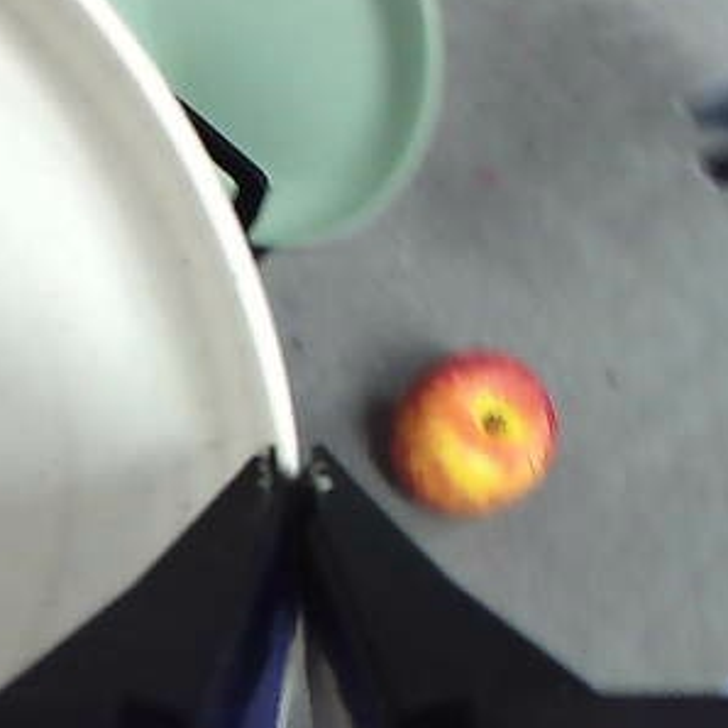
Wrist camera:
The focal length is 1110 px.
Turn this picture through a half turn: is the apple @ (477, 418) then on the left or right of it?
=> left
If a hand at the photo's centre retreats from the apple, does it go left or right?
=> left
